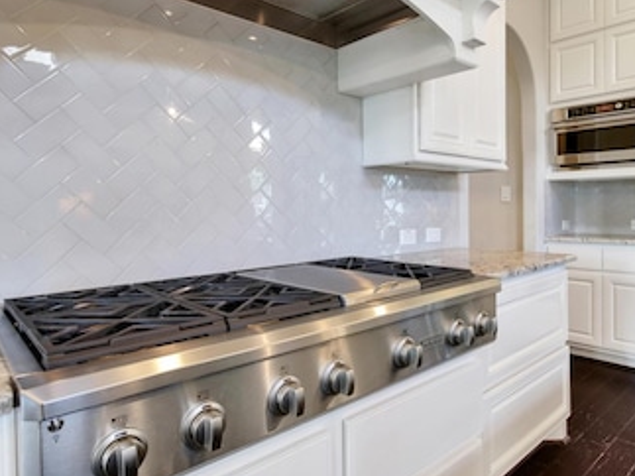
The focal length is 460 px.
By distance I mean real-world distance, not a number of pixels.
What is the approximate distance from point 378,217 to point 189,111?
0.96 m

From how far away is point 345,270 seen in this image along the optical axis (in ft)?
5.17

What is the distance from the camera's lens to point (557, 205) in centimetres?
349

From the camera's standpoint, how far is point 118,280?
4.57 feet

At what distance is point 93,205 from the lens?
1.34 meters

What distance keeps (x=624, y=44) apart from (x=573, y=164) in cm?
87

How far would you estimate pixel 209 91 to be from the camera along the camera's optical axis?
5.05 ft

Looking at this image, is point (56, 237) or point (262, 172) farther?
point (262, 172)

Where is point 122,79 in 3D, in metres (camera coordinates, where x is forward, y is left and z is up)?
(1.38, 0.56, 0.47)

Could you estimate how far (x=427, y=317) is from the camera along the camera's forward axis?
1.26 meters

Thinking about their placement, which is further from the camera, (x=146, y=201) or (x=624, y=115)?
(x=624, y=115)

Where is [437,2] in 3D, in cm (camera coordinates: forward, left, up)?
(138, -39, 76)

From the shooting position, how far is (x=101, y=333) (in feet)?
2.89

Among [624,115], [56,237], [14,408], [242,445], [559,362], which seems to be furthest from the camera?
[624,115]

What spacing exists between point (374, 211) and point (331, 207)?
0.85 ft

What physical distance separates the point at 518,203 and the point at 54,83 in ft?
11.4

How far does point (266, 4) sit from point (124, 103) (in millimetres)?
636

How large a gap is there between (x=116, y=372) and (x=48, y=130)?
2.66 feet

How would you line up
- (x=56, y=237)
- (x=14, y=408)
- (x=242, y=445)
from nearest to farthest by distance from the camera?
(x=14, y=408) < (x=242, y=445) < (x=56, y=237)

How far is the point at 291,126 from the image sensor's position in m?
1.76

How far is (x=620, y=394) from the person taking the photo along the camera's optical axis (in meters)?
2.67

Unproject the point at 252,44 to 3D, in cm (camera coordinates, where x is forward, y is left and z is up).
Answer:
(164, 22, 71)

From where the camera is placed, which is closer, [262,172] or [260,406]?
[260,406]
